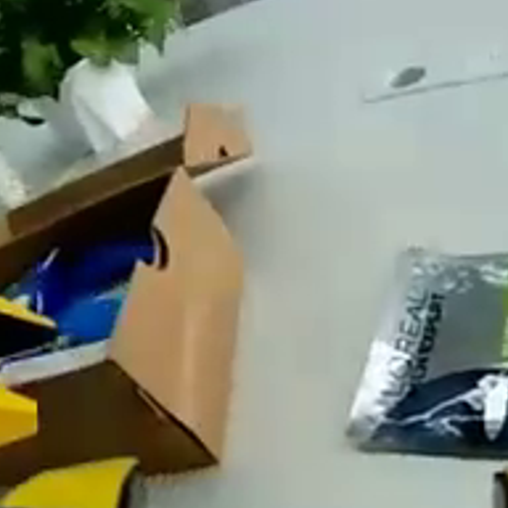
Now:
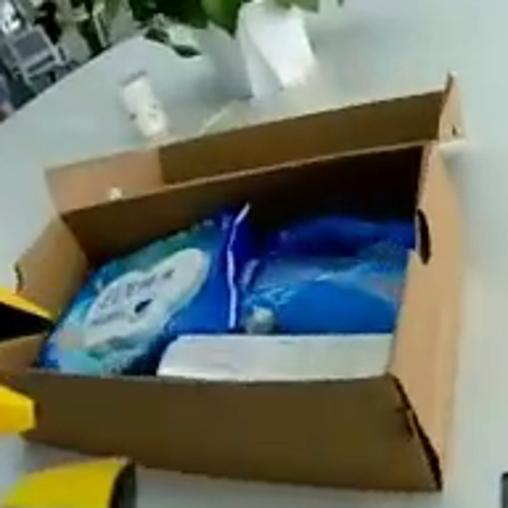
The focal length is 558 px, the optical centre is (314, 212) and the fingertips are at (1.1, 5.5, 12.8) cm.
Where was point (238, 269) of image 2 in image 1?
[46, 304]
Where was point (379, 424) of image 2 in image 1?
[117, 404]
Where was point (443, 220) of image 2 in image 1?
[187, 232]
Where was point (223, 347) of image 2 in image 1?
[28, 366]
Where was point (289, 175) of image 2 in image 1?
[80, 219]
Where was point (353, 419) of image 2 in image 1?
[96, 402]
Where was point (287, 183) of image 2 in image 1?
[83, 225]
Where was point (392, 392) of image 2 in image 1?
[117, 374]
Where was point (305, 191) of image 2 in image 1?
[99, 229]
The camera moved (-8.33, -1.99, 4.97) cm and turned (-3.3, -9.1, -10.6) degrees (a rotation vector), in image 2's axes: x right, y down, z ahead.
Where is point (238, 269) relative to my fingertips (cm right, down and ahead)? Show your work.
Match in image 1: (46, 304)
Lens distortion: too large to triangulate
Depth: about 31.2 cm
Right of the camera = (x - centre x) * depth / focal length = (238 - 314) * 31.2 / 558 = -4.2 cm
Down from the camera = (y - centre y) * depth / focal length = (269 - 212) * 31.2 / 558 = 3.2 cm
From the fingertips = (right, down, depth) - fingertips = (-4.2, 3.2, 31.2) - (1.1, 5.5, 12.8) = (-5.3, -2.3, 18.4) cm
Would the fingertips close on that exact spot? no
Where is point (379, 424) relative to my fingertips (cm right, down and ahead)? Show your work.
Match in image 1: (117, 404)
Lens distortion: too large to triangulate
Depth: about 19.6 cm
Right of the camera: about 2.4 cm
Down from the camera: about 7.9 cm
From the fingertips = (right, down, depth) - fingertips = (2.4, 7.9, 19.6) - (1.1, 5.5, 12.8) = (1.3, 2.4, 6.8) cm
Would the fingertips close on that exact spot? no
